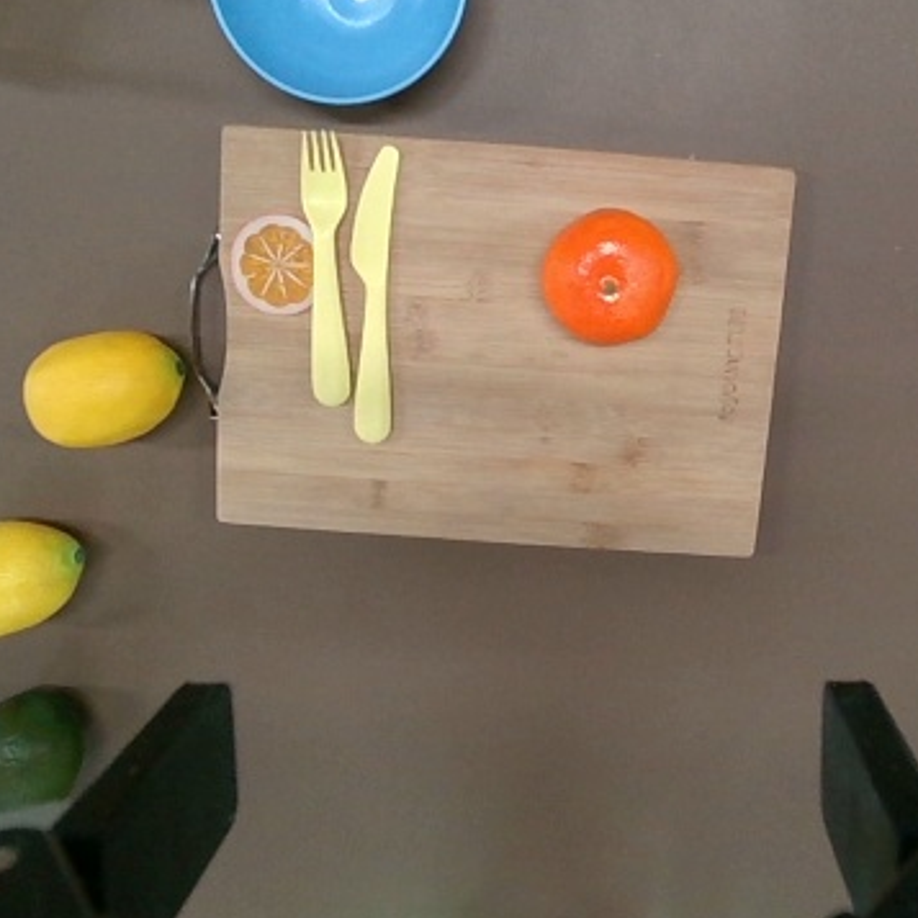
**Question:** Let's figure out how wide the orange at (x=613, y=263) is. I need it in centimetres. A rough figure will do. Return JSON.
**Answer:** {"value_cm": 7}

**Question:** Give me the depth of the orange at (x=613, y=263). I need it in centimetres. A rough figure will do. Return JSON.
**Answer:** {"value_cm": 53}

